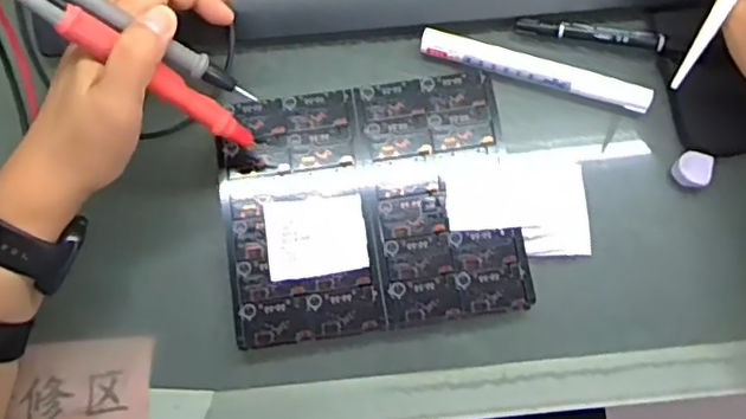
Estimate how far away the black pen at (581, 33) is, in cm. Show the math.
Opposite edges: (515, 22), (666, 43)
True size across the line of sight ≈ 9.6 cm
Size in pixels = √((666 - 515)² + (43 - 22)²) = 152 px
Focal length ≈ 680 px
Distance = focal length × true size / size in pixels = 680 × 9.6 / 152 = 42.9 cm
